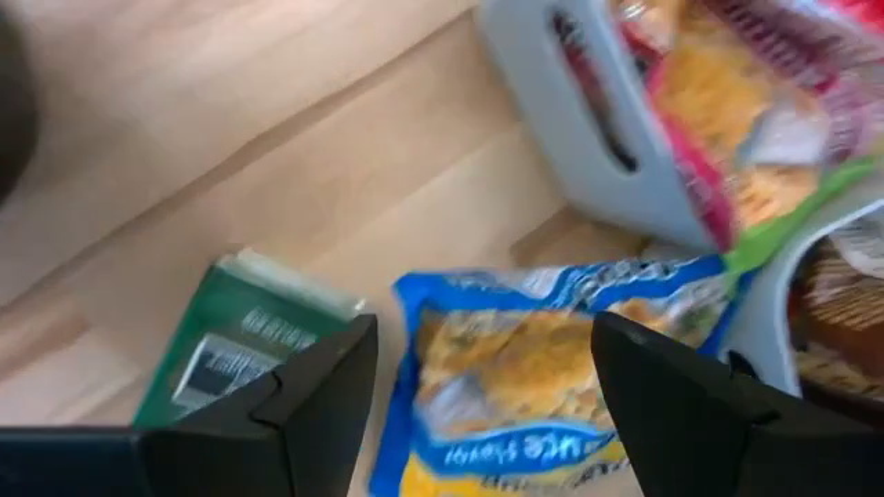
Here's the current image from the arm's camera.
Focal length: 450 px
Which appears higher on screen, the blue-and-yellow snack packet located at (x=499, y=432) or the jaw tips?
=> the jaw tips
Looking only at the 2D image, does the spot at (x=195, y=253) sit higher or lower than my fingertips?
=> higher
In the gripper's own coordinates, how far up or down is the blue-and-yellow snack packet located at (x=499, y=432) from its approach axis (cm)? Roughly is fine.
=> down 5 centimeters
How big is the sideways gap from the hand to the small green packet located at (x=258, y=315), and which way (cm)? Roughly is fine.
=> left 7 centimeters
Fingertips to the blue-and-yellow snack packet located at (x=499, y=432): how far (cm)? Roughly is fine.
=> approximately 5 centimeters
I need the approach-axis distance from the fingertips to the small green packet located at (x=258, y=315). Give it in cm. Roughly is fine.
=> approximately 3 centimeters
